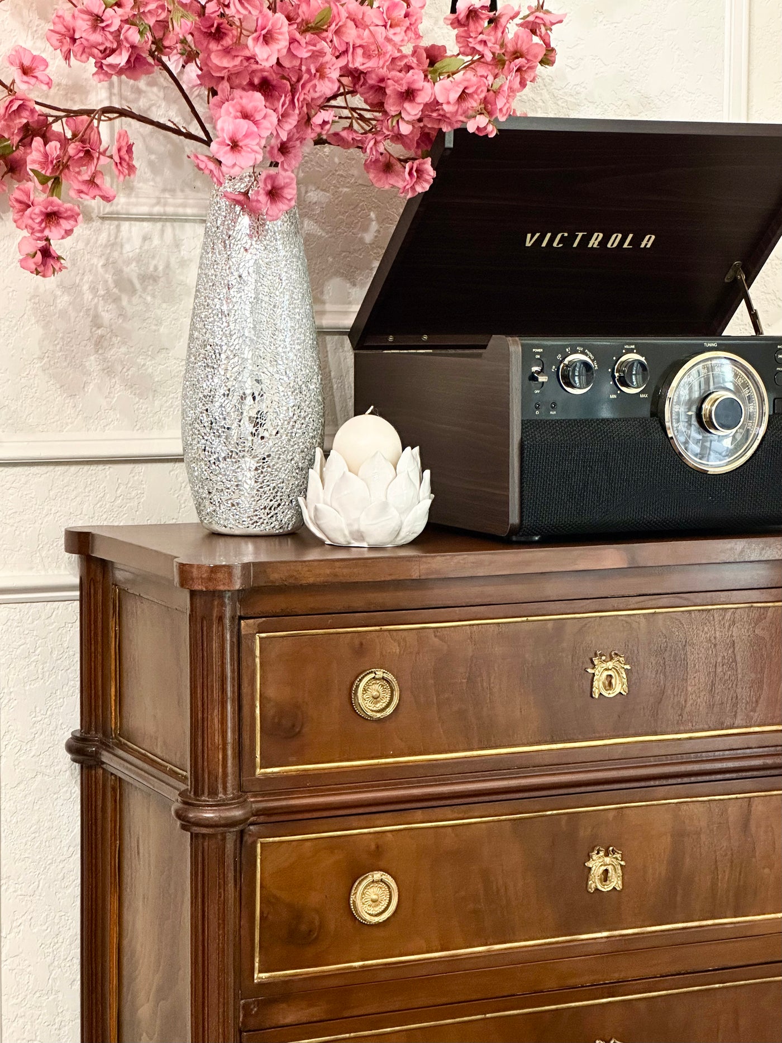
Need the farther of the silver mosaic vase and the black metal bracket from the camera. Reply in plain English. It's the black metal bracket.
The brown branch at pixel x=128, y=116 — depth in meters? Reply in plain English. Approximately 1.64m.
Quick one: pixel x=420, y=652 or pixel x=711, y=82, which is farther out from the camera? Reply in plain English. Pixel x=711, y=82 is more distant.
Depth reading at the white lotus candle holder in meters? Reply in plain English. The depth is 1.51m.
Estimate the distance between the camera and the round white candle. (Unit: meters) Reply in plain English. Somewhere near 1.55m.
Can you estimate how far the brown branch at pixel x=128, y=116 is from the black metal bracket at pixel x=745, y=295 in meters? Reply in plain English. Estimated: 0.61m.
